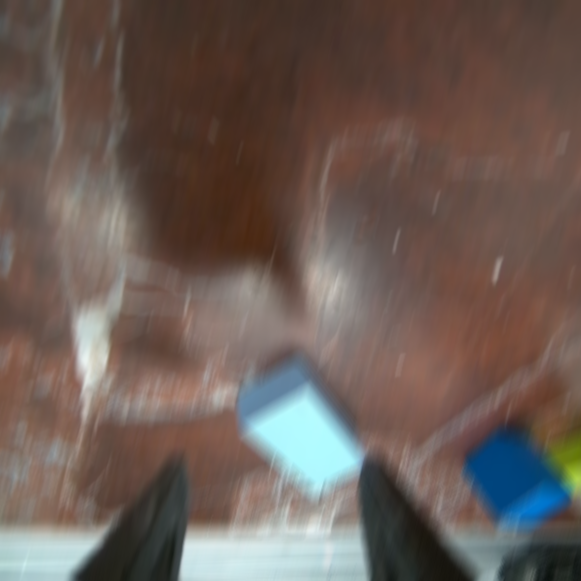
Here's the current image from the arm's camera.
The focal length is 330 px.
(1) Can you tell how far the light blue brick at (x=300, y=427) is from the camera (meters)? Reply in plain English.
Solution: In camera coordinates, the light blue brick at (x=300, y=427) has a depth of 0.123 meters.
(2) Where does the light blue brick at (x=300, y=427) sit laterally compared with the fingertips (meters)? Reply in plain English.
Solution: The arm's lateral step to align the jaws with the light blue brick at (x=300, y=427) is 0.009 meters right.
